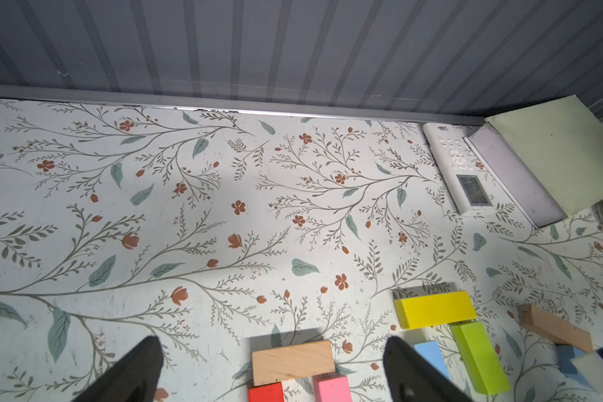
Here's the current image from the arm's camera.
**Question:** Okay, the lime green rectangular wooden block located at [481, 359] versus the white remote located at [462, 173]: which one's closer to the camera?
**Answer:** the lime green rectangular wooden block

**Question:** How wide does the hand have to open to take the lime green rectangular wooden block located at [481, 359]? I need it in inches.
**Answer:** 1.3 in

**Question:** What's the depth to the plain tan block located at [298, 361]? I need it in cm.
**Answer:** 21.6 cm

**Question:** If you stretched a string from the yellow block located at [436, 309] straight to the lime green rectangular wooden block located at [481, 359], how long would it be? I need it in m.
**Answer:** 0.059 m

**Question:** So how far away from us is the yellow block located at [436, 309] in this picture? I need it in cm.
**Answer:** 26.2 cm

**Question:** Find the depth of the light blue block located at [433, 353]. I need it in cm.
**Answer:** 24.0 cm

